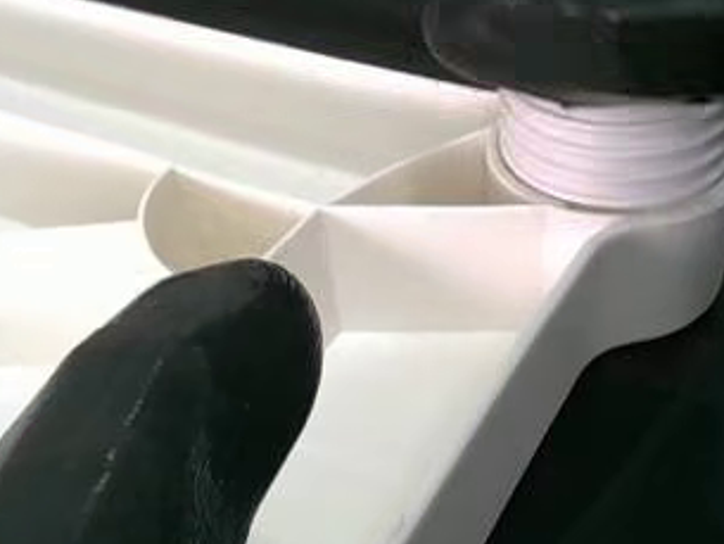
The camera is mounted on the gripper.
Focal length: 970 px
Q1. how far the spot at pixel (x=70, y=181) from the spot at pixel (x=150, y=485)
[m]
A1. It comes to 0.169 m.

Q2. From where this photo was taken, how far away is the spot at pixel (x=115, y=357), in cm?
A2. Looks like 7.6 cm.

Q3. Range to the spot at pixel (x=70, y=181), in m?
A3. It's roughly 0.223 m from the lens.

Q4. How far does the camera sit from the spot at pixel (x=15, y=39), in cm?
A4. It's roughly 26.1 cm from the lens.

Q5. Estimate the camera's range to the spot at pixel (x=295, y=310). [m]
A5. I'd say 0.095 m.

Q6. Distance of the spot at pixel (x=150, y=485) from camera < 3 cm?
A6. No.

